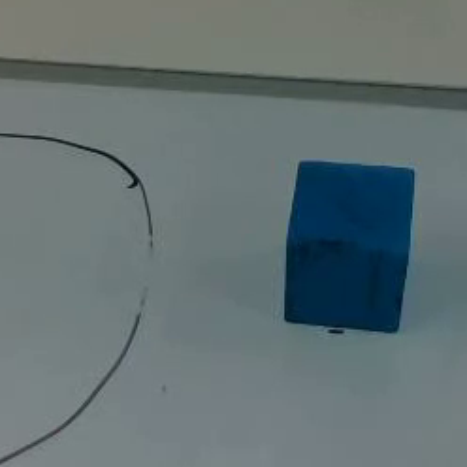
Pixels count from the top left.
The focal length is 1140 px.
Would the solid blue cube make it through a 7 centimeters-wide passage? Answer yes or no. yes
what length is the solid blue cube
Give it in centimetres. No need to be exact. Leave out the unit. 7
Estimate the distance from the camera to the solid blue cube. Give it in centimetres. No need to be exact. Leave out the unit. 46
